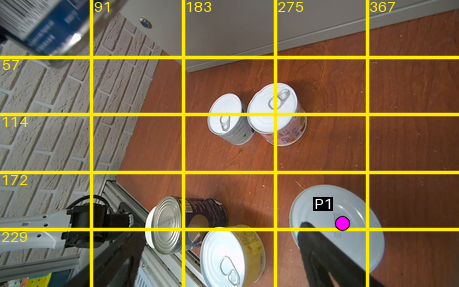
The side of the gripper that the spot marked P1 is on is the right.
